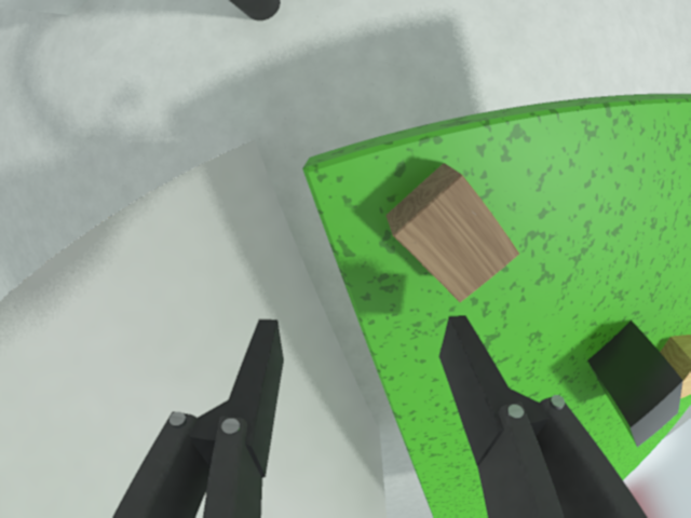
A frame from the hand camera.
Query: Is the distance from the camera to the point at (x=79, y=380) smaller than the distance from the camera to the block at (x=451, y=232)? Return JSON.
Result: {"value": false}
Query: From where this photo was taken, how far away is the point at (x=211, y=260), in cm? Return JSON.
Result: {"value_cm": 41.7}
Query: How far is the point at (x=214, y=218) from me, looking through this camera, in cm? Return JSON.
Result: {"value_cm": 45.4}
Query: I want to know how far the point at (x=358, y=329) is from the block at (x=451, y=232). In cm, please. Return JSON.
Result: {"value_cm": 94.5}
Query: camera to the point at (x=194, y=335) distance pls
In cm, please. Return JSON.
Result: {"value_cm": 33.4}
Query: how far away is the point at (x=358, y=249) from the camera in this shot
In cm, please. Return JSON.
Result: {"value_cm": 13.0}
